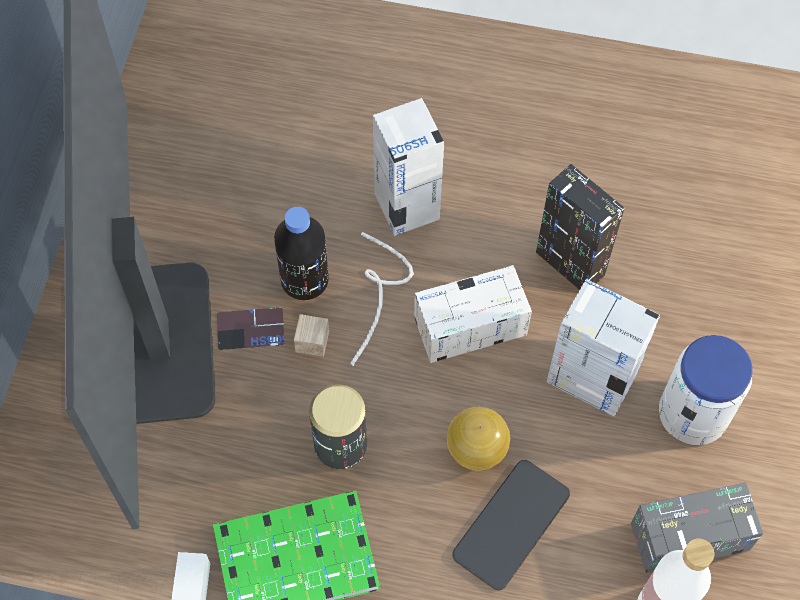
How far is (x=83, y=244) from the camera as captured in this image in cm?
138.5

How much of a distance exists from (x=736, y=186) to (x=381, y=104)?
1.661 ft

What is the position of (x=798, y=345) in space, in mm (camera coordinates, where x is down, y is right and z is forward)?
(59, 517, 1823)

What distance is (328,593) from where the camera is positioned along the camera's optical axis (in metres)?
1.656

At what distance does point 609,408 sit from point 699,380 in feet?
0.519

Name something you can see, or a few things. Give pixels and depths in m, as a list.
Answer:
- jar [705,389]: 1.633 m
- book [298,552]: 1.677 m

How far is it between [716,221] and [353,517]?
644 mm

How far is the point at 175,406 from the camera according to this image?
177.1 centimetres

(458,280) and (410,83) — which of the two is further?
(410,83)

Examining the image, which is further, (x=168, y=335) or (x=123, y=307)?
(x=168, y=335)

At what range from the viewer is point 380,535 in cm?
170.8

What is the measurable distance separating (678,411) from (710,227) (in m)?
0.318

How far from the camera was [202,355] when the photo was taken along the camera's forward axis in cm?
180.2

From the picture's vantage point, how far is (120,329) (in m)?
1.575

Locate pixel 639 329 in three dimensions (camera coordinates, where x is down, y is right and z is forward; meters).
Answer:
(0.034, 0.279, 1.634)

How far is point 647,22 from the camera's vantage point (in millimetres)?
3168

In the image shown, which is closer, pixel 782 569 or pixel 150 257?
pixel 782 569

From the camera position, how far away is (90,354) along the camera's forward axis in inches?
53.66
